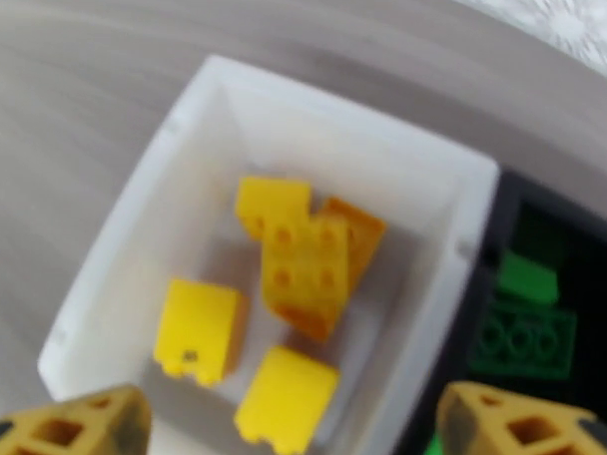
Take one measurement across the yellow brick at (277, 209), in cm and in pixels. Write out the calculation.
True span ≈ 3.2 cm
Edge pixels: (236, 206), (307, 212)
Apparent span = √((307 - 236)² + (212 - 206)²) = 71 px
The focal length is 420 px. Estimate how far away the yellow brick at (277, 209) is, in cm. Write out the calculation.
Depth = focal length × true span / apparent span = 420 × 3.2 / 71 = 18.9 cm
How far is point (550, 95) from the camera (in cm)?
23.6
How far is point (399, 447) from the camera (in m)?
0.109
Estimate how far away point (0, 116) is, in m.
0.261
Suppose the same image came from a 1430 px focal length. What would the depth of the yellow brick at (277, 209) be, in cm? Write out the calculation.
Depth = focal length × true span / apparent span = 1430 × 3.2 / 71 = 64.5 cm
